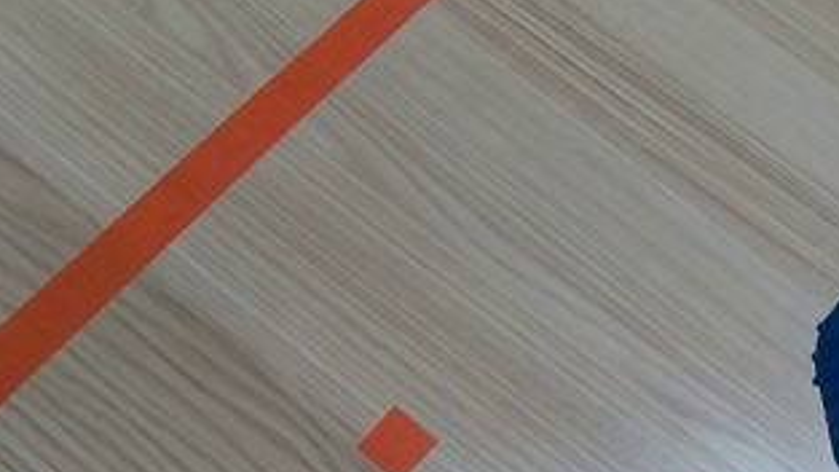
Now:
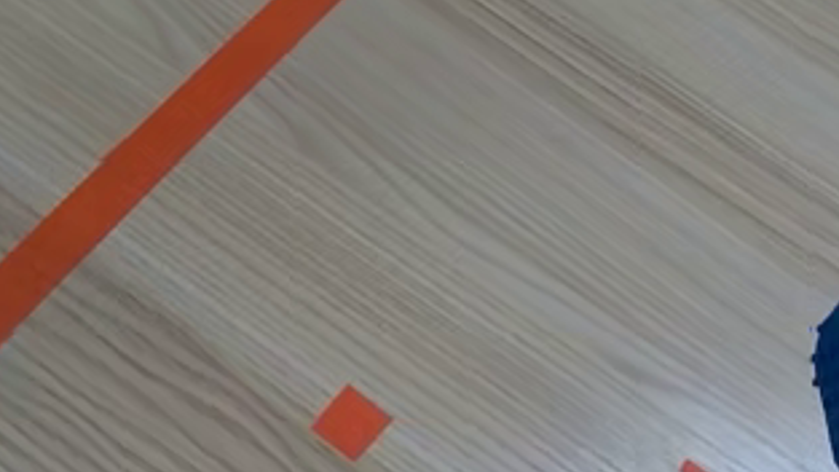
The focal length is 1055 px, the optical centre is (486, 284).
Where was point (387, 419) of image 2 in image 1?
[432, 442]
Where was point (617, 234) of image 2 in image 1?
[664, 268]
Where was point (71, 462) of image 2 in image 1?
[122, 470]
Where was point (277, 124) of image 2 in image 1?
[334, 146]
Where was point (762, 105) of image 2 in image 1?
[811, 146]
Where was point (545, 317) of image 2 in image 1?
[590, 347]
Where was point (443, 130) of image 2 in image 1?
[496, 158]
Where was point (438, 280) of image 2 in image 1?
[486, 306]
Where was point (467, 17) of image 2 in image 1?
[523, 48]
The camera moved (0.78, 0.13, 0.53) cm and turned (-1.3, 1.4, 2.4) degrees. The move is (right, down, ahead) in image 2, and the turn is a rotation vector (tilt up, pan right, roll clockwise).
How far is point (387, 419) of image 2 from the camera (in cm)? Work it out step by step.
Same point in image 1: (432, 442)
Lens distortion: small
With the camera's turn undone = (432, 442) rotated by (1.3, -1.4, -2.4) degrees = (412, 420)
Shift in x = 412 − 387 = 25 px
Pixels from centre = 412 − 486 = -74 px
Depth = (focal length × move right − pixels from centre × move ahead) / shift = (1055 × 0.78 − (-74) × 0.53) / 25 = (822.9 − (-39.22)) / 25 = 862.12 / 25 = 34.5 cm
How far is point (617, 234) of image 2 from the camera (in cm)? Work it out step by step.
Same point in image 1: (664, 268)
Lens distortion: small
With the camera's turn undone = (664, 268) rotated by (1.3, -1.4, -2.4) degrees = (636, 237)
Shift in x = 636 − 617 = 19 px
Pixels from centre = 636 − 486 = 150 px
Depth = (focal length × move right − pixels from centre × move ahead) / shift = (1055 × 0.78 − 150 × 0.53) / 19 = (822.9 − 79.5) / 19 = 743.4 / 19 = 39.1 cm
